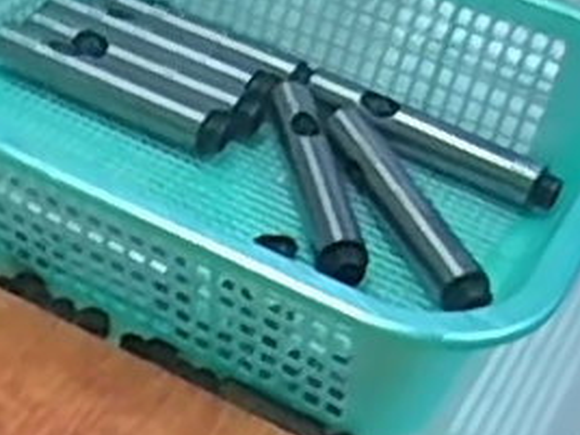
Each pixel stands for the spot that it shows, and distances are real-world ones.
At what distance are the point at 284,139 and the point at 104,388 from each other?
20.0 cm

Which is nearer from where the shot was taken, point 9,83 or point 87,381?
point 87,381

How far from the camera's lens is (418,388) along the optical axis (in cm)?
58.3

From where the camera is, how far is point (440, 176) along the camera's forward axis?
0.696 metres

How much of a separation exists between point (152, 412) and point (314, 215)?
0.157 meters

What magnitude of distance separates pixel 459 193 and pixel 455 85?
6.9 cm

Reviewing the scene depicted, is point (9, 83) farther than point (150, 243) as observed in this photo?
Yes

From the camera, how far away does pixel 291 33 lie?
0.751m

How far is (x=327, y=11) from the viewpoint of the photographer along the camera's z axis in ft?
2.430

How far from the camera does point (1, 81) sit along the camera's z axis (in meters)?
0.712

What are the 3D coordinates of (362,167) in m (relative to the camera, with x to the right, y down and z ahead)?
(0.038, -0.026, 0.679)

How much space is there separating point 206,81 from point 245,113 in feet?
0.117

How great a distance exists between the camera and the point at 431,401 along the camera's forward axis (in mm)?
579

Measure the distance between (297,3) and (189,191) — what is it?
0.146 meters

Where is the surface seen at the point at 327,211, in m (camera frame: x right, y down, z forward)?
(0.019, -0.003, 0.641)

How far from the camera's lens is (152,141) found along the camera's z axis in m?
0.693

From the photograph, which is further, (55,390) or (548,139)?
(548,139)

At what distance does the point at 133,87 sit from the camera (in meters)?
0.708

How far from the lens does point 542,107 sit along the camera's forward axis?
0.708 metres

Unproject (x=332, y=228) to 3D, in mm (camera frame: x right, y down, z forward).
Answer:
(21, 5, 630)

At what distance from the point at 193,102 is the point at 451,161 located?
0.145m
